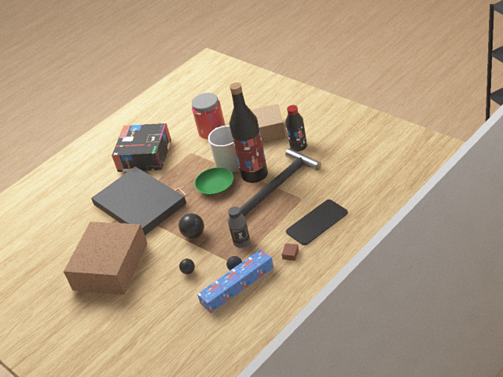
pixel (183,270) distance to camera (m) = 1.95
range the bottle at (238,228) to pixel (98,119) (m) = 2.36
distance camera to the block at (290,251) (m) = 1.94
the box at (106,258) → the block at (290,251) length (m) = 0.46
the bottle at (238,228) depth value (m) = 1.96
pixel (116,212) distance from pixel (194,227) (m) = 0.26
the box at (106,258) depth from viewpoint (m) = 1.96
